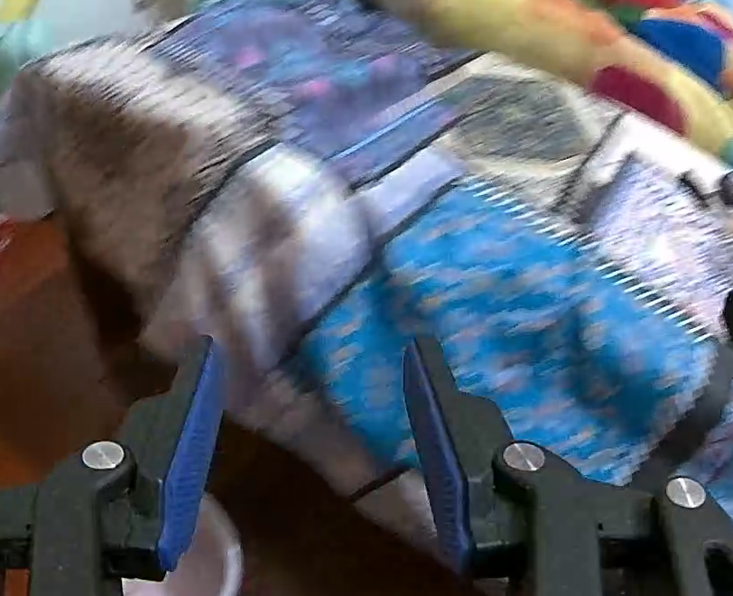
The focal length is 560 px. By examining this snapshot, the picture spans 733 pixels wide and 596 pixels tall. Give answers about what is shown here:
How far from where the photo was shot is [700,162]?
20.23 inches

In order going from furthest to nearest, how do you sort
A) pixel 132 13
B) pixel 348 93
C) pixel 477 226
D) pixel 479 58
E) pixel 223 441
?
pixel 132 13
pixel 223 441
pixel 479 58
pixel 348 93
pixel 477 226

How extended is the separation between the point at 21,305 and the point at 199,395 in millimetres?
870

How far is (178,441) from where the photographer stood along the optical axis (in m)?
0.083

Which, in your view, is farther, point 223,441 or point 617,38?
point 223,441

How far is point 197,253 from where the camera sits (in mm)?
370

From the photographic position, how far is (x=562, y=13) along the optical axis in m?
0.601

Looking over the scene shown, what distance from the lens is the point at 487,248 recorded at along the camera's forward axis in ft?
1.264

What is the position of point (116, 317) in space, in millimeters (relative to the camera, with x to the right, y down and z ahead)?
(-351, 35, 729)

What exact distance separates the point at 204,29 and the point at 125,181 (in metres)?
0.168

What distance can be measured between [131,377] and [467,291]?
1.912ft

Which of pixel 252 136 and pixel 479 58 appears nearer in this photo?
pixel 252 136

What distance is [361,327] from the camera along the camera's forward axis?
377mm

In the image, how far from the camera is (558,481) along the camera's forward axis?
0.247ft

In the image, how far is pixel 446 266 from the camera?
1.223ft

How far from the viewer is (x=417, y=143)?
1.483ft

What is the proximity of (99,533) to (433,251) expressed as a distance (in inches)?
13.02

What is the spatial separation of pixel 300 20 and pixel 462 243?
1.037 ft

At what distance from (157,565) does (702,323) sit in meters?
0.420

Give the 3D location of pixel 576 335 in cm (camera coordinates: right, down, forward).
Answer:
(14.4, 2.9, 36.2)

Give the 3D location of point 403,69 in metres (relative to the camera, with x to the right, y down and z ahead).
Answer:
(0.036, -0.208, 0.475)

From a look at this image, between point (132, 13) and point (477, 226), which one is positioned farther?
point (132, 13)

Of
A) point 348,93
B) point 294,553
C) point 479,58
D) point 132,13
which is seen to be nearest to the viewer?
point 348,93
